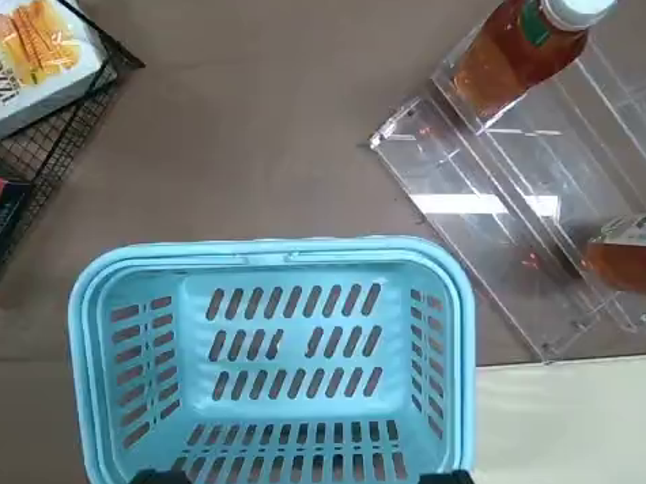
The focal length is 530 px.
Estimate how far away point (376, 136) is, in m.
0.562
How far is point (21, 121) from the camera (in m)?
0.541
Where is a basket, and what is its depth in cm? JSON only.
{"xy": [290, 373], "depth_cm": 60.0}
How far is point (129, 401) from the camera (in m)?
0.478
